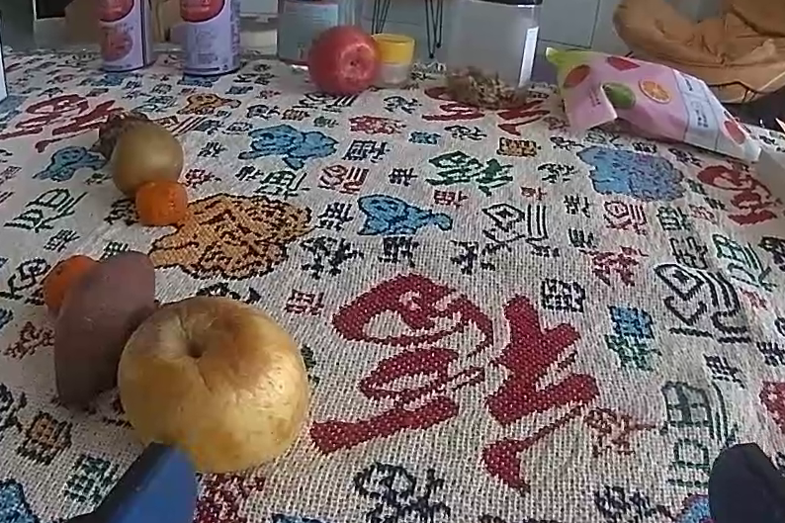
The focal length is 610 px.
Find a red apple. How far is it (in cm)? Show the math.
Position in the image: (342, 58)
Endpoints: (307, 60), (378, 60)
Size in pixels = 378 - 307 = 71 px
Actual size: about 6.4 cm
Distance = focal length * actual size / size in pixels = 610 * 6.4 / 71 = 55.0 cm
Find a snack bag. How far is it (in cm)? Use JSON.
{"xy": [655, 99], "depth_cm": 51.0}
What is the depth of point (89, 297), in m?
0.22
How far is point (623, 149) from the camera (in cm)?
50.5
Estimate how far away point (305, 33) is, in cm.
54.5
